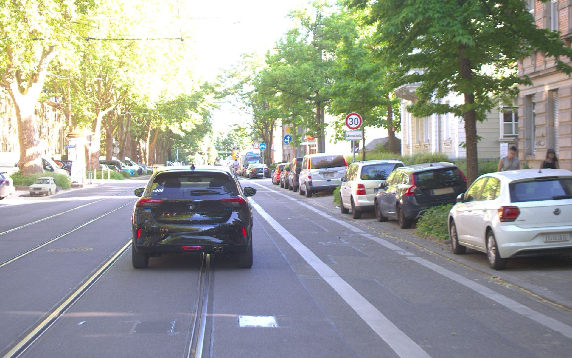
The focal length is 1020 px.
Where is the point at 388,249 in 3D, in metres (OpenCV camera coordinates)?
(1.93, 1.36, 18.95)

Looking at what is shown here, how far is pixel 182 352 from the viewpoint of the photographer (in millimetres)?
8177

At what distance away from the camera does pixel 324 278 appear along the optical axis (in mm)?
13668

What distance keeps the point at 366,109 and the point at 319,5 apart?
50.5 ft

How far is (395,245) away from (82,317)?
34.6 feet

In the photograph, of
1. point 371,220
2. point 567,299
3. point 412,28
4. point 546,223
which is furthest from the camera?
point 371,220

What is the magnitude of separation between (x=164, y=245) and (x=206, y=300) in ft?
7.69

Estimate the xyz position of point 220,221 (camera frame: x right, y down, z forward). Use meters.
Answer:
(-0.84, 0.61, 13.54)

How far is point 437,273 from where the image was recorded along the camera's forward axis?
14.9 meters

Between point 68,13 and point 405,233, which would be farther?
point 68,13

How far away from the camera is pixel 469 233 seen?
1714 cm

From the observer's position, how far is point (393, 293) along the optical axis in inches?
484

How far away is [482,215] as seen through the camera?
16.1 m

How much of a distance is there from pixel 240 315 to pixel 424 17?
31.4ft

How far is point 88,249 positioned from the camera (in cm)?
1794

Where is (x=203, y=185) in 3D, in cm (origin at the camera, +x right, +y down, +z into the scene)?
(-109, 14, 1384)

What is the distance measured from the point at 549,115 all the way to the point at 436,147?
17.3 metres

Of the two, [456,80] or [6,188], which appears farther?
[6,188]

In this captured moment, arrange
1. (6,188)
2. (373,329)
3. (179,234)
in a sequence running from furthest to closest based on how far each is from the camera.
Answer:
1. (6,188)
2. (179,234)
3. (373,329)

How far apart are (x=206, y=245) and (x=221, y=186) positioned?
0.85m

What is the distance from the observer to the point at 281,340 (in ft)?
28.8

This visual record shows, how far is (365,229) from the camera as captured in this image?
24746mm

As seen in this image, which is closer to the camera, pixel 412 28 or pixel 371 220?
pixel 412 28
